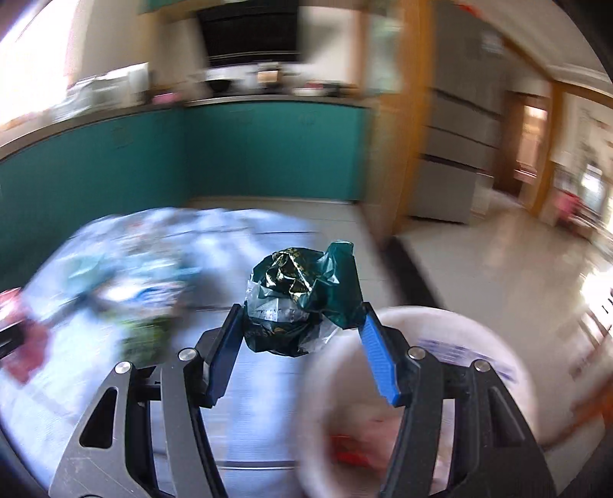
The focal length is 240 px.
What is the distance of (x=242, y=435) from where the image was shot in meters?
0.134

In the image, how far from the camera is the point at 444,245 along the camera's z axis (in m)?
1.395

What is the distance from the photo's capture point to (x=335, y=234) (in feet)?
4.556

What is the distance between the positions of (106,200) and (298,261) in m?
1.085

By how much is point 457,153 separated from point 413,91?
2.580 feet

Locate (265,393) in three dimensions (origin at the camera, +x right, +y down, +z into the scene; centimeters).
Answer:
(-3.1, 12.1, 16.9)

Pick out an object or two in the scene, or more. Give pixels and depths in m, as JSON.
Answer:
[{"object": "white trash bag", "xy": [471, 341], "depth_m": 0.245}, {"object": "crumpled dark green wrapper", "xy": [307, 291], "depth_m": 0.113}]

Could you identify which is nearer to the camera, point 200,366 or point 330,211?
point 200,366

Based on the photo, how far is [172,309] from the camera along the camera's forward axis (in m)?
0.212

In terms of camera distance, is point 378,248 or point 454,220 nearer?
point 378,248

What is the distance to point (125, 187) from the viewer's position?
0.871 m

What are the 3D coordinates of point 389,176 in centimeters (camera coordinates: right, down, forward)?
(44.3, -37.6, 110.6)

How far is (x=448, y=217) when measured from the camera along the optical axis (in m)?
1.641

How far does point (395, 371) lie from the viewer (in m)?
0.070

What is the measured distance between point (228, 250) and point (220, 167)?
4.862ft

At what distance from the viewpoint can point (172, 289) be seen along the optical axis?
0.740 ft

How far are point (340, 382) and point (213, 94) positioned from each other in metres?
1.960

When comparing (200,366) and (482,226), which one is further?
(482,226)
